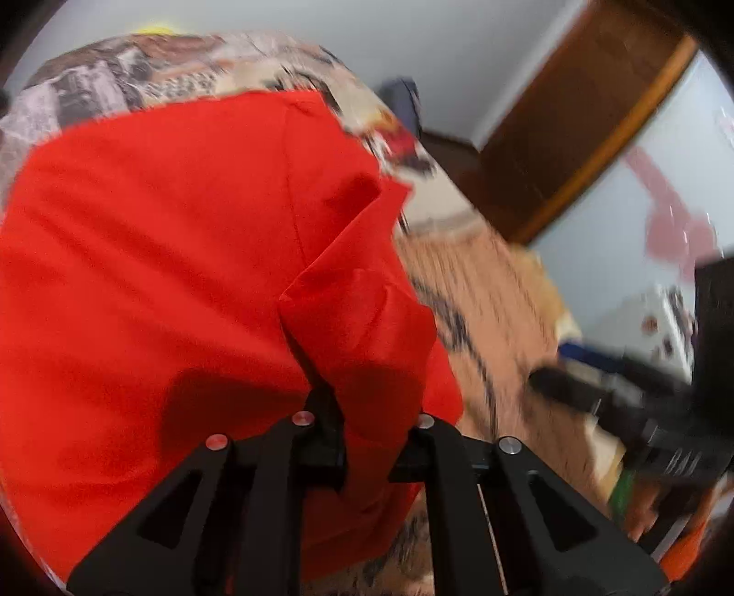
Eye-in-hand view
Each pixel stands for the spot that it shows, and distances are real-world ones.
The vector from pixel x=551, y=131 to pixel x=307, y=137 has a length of 186.5 centimeters.
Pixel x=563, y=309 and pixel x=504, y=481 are 31.3 centimeters apart.
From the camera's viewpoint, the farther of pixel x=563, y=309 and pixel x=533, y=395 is pixel x=563, y=309.
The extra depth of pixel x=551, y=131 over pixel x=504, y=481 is 118.8 centimeters.
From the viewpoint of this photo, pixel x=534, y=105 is 127.9 centimeters away.
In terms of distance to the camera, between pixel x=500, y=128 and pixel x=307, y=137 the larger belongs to pixel x=500, y=128.
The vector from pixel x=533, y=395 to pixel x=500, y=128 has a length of 201.0 centimeters.
